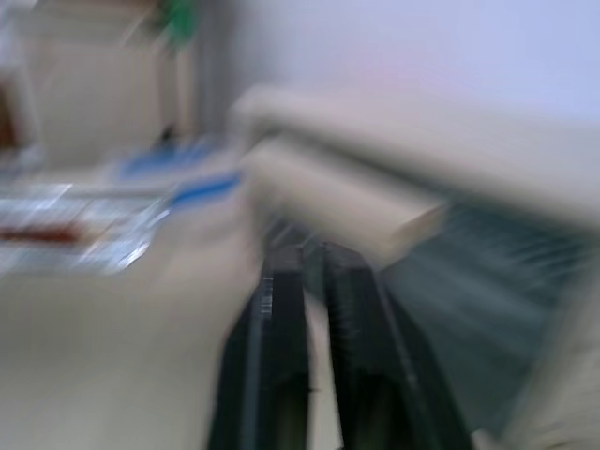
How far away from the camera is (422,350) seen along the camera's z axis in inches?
2.46

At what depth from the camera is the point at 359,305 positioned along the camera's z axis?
6.7 centimetres

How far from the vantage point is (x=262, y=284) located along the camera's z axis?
0.074 m

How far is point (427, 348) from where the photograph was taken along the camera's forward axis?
63 mm

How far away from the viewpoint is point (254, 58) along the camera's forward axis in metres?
0.827

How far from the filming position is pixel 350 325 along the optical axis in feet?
0.208
